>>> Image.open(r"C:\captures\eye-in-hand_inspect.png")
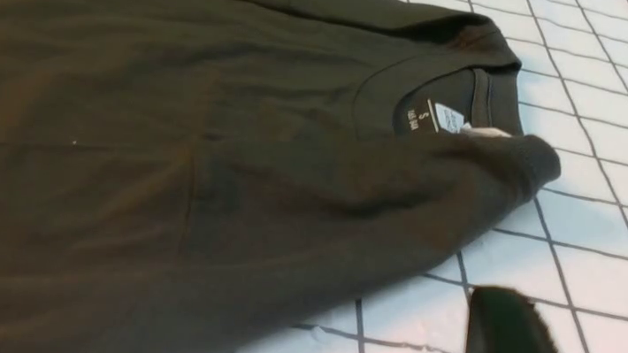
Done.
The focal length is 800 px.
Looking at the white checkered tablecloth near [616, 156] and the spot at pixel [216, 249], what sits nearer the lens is the spot at pixel [216, 249].
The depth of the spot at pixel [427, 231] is 13.9 in.
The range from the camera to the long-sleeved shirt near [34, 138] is 13.3 in.
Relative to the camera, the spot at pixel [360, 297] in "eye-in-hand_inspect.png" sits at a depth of 12.5 in.
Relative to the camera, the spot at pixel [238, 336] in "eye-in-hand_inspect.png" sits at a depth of 11.2 in.
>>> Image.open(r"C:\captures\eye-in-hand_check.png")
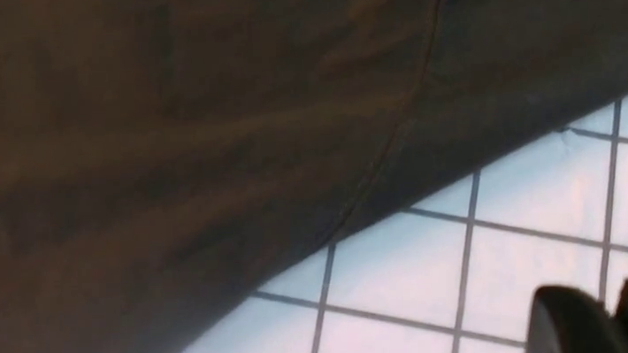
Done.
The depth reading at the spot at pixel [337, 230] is 11.6 in.
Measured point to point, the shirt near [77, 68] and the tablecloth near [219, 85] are 2.2 in apart.
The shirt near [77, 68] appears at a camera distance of 12.1 in.
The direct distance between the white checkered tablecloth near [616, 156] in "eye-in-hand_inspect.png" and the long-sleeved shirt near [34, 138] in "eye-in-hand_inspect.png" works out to 12.3 in.
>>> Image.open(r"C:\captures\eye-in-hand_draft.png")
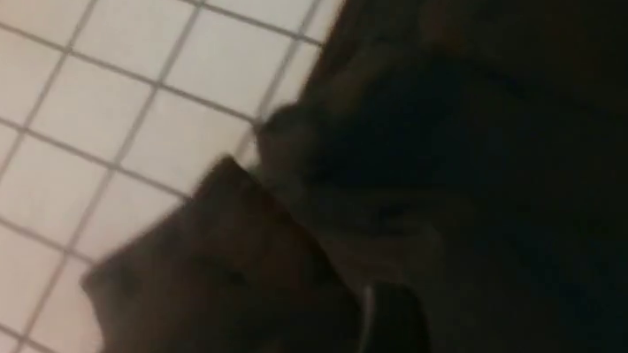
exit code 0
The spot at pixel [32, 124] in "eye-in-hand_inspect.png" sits 13.5 in from the camera.
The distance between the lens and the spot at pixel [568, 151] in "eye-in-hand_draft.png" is 11.1 in.
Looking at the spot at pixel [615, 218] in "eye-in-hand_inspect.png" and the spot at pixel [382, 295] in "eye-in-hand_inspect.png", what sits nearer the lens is the spot at pixel [382, 295] in "eye-in-hand_inspect.png".
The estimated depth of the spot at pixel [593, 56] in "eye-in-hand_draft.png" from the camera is 11.2 in.
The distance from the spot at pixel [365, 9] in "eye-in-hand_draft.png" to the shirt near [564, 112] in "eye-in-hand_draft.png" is 3.4 in.
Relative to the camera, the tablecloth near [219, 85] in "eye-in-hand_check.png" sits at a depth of 12.0 in.
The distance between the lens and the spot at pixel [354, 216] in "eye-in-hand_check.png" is 11.5 in.
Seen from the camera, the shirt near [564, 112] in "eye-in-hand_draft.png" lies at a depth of 11.2 in.
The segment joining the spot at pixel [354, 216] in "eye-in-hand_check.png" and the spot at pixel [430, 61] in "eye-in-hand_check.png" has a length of 2.6 in.
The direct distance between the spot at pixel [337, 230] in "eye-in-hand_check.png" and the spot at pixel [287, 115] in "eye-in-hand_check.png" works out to 1.9 in.
